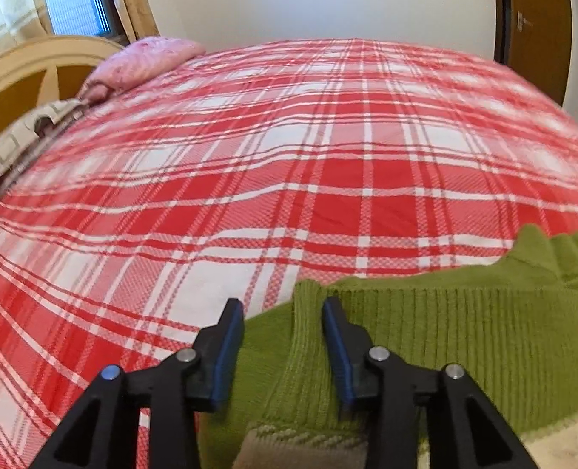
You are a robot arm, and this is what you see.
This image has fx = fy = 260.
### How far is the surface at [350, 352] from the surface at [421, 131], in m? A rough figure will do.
0.23 m

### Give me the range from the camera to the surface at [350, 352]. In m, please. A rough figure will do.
0.08 m

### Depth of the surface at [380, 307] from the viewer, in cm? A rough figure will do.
11 cm

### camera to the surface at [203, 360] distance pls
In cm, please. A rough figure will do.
7 cm

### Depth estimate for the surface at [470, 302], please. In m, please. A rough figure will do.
0.10 m

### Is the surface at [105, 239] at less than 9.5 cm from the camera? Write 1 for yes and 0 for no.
0

